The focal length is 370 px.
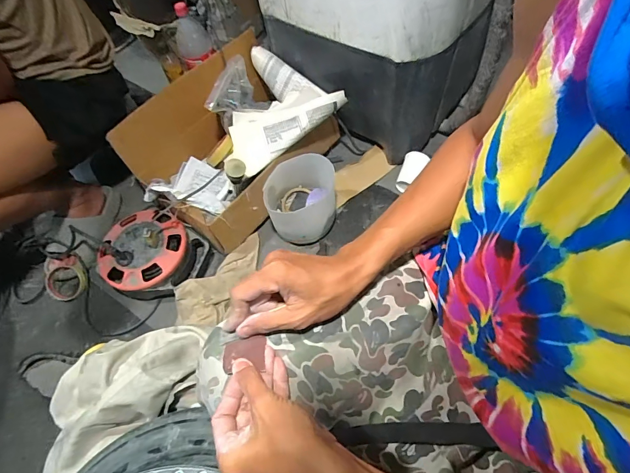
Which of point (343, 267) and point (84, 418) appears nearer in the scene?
point (343, 267)

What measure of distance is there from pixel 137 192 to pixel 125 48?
0.653 m

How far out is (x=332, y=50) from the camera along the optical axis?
0.845 metres

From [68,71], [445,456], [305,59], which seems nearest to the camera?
[445,456]

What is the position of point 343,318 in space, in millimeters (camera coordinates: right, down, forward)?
(32, 91, 402)

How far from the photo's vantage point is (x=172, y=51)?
3.780ft

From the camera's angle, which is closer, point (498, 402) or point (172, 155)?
point (498, 402)

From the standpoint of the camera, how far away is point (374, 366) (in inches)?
16.67

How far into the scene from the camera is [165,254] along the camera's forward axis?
0.837m

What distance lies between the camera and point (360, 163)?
1026mm

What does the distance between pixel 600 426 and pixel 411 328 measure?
20.7 cm

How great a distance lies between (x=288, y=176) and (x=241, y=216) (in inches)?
5.68

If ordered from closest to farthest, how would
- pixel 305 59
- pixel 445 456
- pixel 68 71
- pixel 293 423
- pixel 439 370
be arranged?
pixel 293 423
pixel 445 456
pixel 439 370
pixel 68 71
pixel 305 59

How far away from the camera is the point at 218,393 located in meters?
0.370

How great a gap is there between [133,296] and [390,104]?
73.1 cm

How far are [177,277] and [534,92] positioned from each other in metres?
0.766

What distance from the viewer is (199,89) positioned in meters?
0.899

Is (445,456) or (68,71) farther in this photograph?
(68,71)

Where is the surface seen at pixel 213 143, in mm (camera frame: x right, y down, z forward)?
(-277, -252, 1014)

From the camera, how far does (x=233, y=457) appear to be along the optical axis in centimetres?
29.1

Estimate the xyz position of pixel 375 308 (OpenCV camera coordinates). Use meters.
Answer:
(0.068, 0.082, 0.414)

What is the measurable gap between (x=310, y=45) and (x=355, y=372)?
74.7cm

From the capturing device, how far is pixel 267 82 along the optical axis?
97.1 cm
